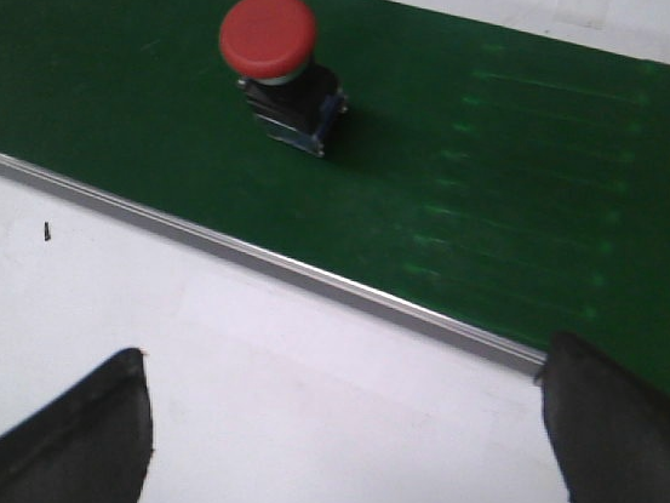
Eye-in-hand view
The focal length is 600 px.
<question>Which one is farther, camera-wise: point (651, 365) or point (210, 110)?</question>
<answer>point (210, 110)</answer>
<question>Judging by depth only, is point (81, 336) nearer to the viewer than point (18, 476)? True or false?</question>
<answer>false</answer>
<question>Point (106, 164) — depth?</question>
<answer>roughly 304 millimeters</answer>
<question>How far does point (210, 110) sit from point (600, 0)?</question>
<answer>roughly 252 millimeters</answer>
